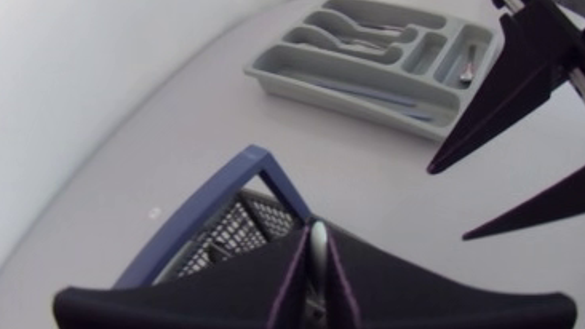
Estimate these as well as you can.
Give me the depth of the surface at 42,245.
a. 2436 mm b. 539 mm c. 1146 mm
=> b
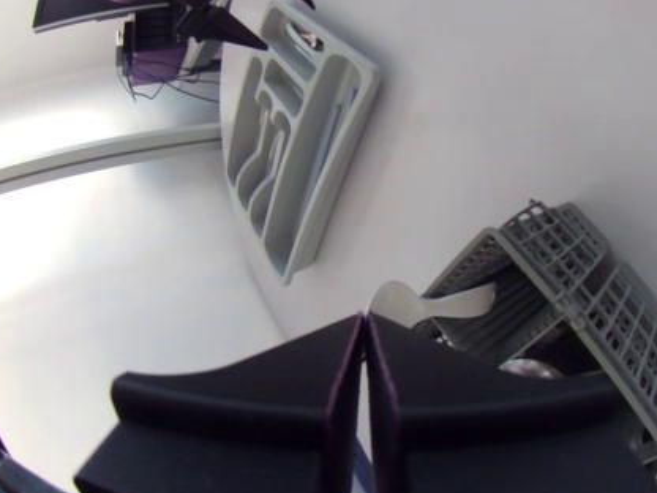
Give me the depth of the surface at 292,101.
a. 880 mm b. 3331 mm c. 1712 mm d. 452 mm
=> d
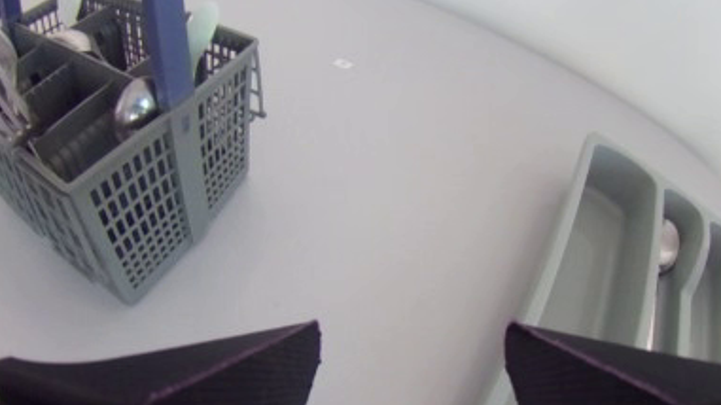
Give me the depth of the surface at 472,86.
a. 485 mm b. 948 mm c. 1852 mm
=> a
